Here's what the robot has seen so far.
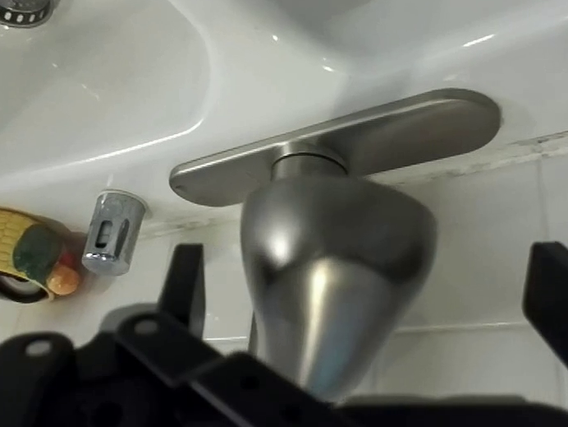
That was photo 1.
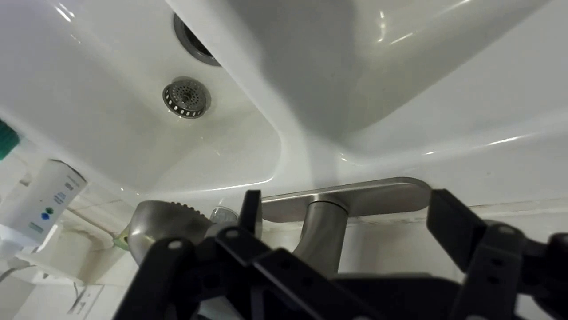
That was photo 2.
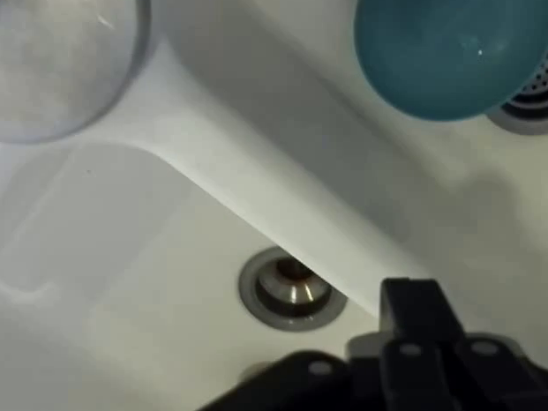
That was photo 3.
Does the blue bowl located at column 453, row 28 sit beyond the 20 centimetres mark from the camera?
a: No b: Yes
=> b
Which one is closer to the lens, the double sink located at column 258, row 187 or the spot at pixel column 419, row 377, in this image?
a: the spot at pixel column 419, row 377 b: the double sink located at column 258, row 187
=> a
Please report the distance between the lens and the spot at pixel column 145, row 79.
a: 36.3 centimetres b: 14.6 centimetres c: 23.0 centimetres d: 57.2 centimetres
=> a
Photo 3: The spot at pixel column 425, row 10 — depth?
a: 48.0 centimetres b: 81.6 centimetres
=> a
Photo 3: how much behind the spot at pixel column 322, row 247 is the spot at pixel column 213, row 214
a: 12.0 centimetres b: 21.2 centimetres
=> b
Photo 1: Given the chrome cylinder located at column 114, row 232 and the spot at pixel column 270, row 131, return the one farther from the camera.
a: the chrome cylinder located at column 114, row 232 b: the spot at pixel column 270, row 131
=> a
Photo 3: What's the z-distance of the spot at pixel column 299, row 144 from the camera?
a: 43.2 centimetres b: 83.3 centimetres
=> a
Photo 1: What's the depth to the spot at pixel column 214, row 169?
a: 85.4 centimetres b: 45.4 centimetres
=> b
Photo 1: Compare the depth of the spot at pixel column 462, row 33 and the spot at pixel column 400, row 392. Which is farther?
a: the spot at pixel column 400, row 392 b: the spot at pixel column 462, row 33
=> a
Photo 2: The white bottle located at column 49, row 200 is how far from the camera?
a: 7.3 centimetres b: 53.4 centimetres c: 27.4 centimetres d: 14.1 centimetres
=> b
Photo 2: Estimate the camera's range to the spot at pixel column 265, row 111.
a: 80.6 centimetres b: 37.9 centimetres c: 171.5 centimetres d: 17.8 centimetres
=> b
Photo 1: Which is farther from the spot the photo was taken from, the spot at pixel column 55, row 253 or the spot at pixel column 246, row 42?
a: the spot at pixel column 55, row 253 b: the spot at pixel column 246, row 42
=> a
